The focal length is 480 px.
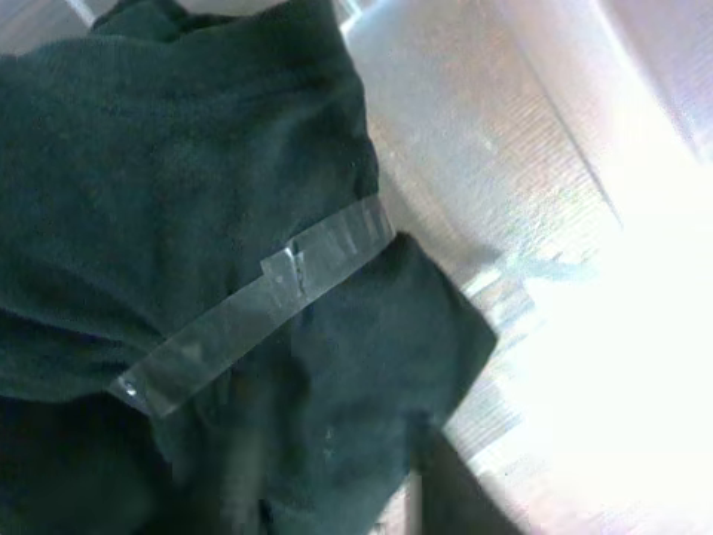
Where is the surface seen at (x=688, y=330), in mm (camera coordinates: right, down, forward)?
(143, 27, 222)

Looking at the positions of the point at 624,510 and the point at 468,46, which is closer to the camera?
the point at 468,46

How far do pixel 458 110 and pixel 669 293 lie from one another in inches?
4.78

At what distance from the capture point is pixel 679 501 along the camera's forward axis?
0.789 ft

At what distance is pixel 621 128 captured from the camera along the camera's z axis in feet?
0.654

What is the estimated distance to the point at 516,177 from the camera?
0.641 ft

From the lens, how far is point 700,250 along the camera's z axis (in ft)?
0.707

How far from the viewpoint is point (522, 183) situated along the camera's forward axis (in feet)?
0.645

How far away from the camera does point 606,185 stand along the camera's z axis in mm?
203

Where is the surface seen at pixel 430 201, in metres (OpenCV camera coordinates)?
(0.028, -0.026, 0.191)

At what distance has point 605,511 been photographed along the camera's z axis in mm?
235

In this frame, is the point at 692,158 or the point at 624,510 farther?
the point at 624,510

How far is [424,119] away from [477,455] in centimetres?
14.4

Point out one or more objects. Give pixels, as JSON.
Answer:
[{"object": "black garment", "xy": [107, 177]}]

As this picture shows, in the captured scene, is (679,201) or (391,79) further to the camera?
(679,201)

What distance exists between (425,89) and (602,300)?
0.115 m

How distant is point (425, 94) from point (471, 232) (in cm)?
5.6

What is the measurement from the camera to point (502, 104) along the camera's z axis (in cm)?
18.9
